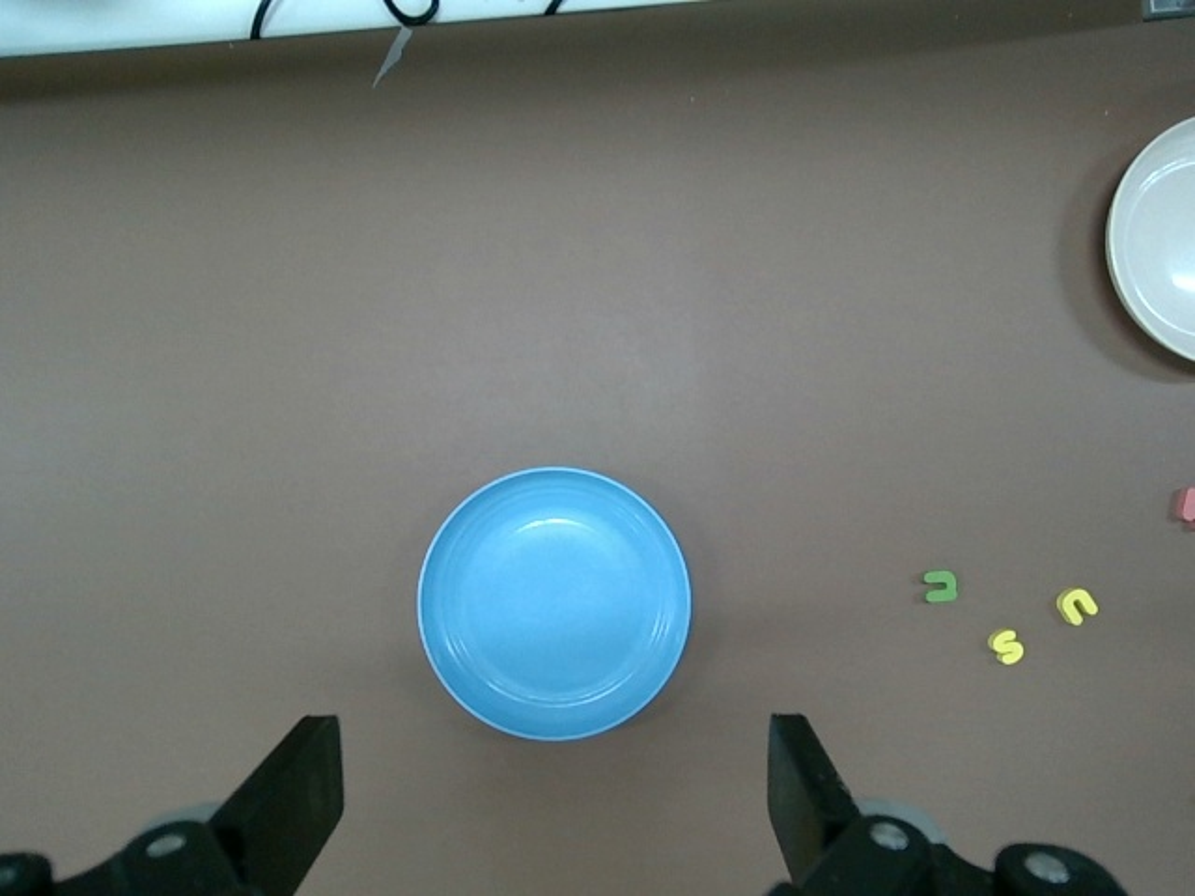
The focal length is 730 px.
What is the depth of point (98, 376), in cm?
55.5
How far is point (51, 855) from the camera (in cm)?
53.7
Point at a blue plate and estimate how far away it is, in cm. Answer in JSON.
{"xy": [553, 583], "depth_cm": 54.5}
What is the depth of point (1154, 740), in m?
0.552
